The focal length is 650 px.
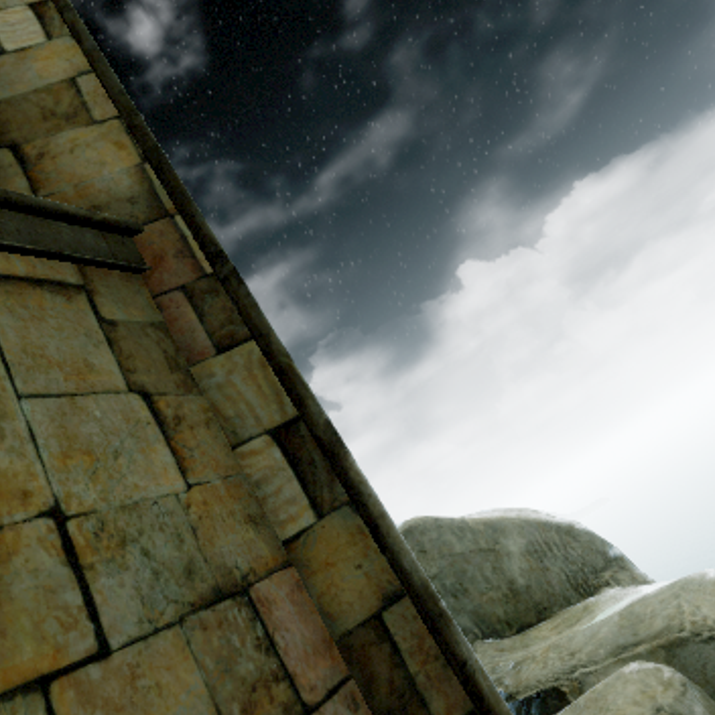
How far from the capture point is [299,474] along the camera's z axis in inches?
112

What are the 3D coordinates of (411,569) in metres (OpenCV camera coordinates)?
(0.18, 0.79, 2.69)

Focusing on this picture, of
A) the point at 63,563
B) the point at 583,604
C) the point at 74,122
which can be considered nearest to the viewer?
the point at 63,563

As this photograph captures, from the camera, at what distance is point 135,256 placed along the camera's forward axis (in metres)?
3.10

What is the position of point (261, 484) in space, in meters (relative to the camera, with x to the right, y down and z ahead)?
(-0.42, 0.51, 2.78)

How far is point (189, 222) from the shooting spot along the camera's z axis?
3231 mm

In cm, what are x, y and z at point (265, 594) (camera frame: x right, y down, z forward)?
(-35, 83, 245)

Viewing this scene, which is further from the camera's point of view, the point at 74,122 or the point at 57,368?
the point at 74,122

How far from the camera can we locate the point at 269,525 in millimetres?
2707

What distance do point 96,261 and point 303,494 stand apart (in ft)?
4.54

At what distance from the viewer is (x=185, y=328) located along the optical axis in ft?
9.92

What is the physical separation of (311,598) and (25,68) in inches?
133

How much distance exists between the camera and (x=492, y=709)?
254 cm

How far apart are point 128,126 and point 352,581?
8.65 ft

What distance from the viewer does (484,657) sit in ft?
30.7

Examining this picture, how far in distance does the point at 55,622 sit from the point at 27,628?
8 centimetres

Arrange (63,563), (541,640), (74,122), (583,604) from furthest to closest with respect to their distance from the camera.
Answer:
(583,604), (541,640), (74,122), (63,563)

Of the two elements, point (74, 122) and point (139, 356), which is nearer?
point (139, 356)

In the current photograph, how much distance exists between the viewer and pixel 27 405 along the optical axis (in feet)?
6.88

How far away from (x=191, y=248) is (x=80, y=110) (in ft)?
3.97

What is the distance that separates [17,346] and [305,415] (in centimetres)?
123

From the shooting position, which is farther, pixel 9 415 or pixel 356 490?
pixel 356 490

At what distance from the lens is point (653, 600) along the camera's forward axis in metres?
7.60
